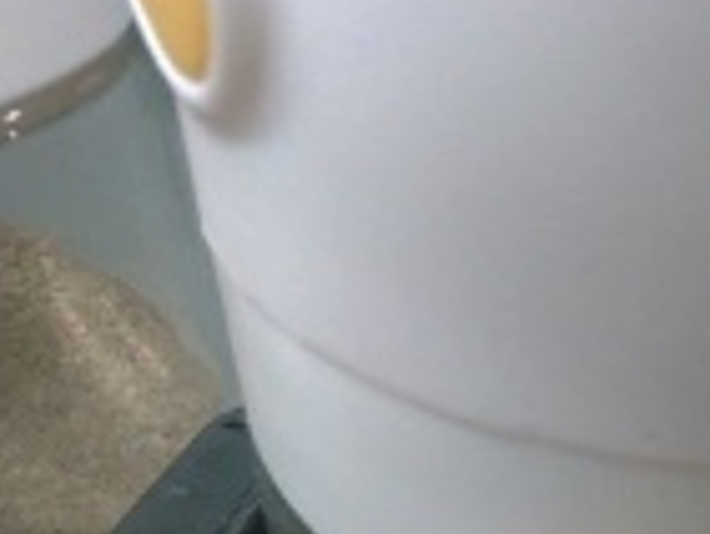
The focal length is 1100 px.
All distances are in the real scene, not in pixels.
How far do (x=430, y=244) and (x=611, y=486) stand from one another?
0.049 feet

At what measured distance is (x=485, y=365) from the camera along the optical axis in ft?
0.171

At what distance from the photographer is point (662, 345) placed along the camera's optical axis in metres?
0.047

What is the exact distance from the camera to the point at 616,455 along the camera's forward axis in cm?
5.1

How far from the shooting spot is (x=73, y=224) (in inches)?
6.75

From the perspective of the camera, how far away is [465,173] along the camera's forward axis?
1.87 inches

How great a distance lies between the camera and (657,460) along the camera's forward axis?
5.1cm

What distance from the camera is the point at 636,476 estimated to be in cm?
5.1

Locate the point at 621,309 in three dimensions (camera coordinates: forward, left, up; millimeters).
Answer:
(47, -12, -2)

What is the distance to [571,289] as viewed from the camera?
1.88 inches

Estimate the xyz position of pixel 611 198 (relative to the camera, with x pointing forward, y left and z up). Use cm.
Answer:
(4.5, -1.1, 0.3)

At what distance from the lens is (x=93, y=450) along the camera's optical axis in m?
0.184

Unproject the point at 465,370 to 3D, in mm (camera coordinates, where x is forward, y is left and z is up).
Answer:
(53, -5, -5)
